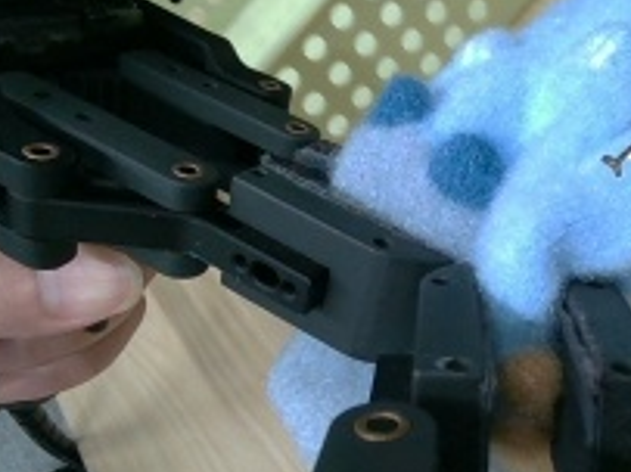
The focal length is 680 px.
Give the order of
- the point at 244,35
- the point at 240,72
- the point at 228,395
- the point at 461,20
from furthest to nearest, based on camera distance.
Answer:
the point at 244,35
the point at 228,395
the point at 461,20
the point at 240,72

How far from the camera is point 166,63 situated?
0.17 m

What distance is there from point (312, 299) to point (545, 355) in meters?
0.04

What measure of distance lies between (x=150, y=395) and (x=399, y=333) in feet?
0.86

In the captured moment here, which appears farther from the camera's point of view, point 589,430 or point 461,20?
point 461,20

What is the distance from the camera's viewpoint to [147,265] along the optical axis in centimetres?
14.1

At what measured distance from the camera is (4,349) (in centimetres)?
18.2

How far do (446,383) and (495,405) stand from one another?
21 millimetres

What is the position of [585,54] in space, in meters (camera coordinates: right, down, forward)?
(0.040, -0.027, 0.096)

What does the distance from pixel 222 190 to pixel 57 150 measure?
1.05 inches

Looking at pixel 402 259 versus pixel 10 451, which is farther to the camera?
pixel 10 451

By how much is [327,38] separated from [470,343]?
198 mm

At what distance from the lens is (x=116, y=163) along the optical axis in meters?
0.12

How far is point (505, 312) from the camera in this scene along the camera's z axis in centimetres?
8.8

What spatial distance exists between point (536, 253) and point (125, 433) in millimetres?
291

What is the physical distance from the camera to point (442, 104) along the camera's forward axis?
11.1cm

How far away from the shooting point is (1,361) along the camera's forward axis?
7.21 inches

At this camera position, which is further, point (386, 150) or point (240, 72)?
point (240, 72)

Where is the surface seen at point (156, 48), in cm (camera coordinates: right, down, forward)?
(-3.8, -4.6, 17.8)

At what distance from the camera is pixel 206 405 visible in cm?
31.1

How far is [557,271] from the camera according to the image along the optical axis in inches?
3.44

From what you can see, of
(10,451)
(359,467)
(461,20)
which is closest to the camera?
(359,467)

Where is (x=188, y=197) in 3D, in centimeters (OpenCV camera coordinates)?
(-2.0, -0.6, 11.9)
